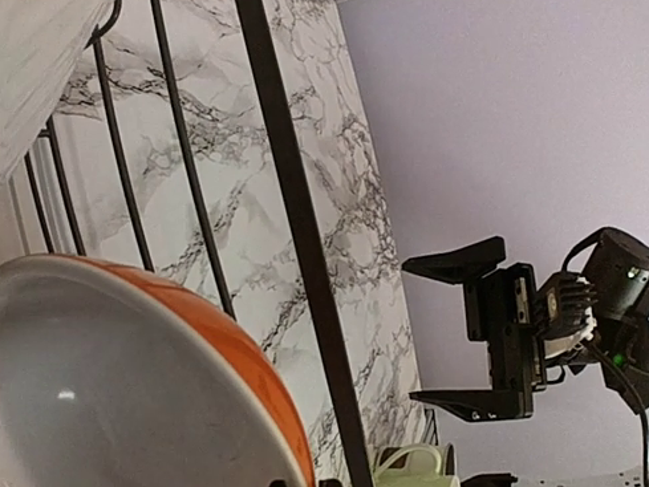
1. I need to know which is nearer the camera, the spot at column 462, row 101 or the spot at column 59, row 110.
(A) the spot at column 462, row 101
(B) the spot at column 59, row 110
B
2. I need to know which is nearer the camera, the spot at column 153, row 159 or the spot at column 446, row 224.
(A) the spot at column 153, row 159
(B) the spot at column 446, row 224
A
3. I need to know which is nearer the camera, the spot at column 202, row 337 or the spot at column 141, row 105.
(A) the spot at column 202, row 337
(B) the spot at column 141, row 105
A
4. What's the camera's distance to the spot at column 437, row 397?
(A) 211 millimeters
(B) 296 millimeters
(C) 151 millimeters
B
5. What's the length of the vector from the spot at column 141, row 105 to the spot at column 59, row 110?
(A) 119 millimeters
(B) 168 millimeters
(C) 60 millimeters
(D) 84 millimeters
C
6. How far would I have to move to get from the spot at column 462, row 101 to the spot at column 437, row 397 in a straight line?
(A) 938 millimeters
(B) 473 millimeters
B
